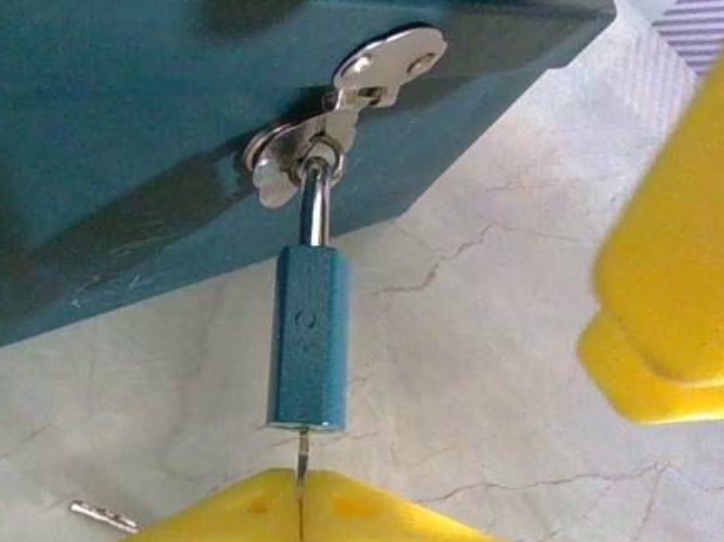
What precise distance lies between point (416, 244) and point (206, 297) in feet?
0.238

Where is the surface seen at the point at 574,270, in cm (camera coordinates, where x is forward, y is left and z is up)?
(23.4, -7.2, 0.0)

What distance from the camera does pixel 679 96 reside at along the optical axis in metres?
0.467

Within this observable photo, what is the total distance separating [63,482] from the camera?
97 millimetres

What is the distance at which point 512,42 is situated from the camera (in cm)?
11.2

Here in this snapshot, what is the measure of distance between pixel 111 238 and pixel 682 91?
478mm

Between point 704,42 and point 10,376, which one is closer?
point 10,376

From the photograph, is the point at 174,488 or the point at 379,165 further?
the point at 379,165

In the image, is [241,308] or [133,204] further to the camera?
[241,308]

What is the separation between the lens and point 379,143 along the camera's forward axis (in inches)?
5.04

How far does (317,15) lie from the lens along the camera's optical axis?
7.1 cm

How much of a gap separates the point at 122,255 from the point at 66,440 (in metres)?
0.031

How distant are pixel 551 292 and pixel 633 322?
6.01 inches

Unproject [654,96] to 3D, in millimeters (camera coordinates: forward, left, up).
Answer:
(430, -182, 109)

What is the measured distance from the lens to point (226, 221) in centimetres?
11.5

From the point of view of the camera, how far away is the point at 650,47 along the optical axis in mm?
506

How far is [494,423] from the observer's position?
0.539ft

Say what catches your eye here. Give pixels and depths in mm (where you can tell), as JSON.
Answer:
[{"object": "dark-teal box", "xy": [21, 157], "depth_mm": 65}, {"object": "small blue padlock", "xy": [308, 339], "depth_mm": 87}, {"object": "tiny loose metal pin", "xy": [101, 515], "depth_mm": 98}, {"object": "key", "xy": [302, 456]}]
